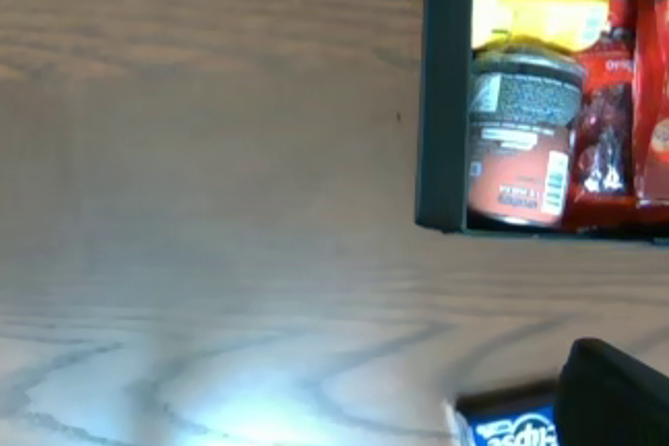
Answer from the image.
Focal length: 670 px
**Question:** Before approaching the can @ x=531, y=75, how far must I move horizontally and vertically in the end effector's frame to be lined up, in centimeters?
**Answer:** Right 17.3 cm / down 7.3 cm

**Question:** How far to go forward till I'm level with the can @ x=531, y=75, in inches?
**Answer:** About 12.0 in

